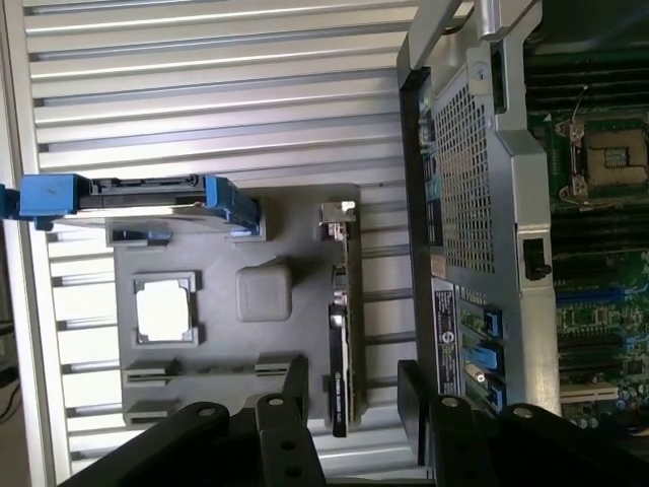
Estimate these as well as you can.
In camera coordinates, the gpu seen at (x=342, y=326) has a depth of 28.0 cm.
The z-distance from the camera to the spot at (x=212, y=373) is 34.1 cm.
The spot at (x=424, y=176) is at a depth of 34.1 cm.
The distance between the camera and the spot at (x=73, y=197) comes out to 19.5 cm.
From where the picture was taken, the spot at (x=505, y=98) is about 20.3 cm away.
Relative to the camera, the spot at (x=258, y=237) sits at a depth of 31.5 cm.
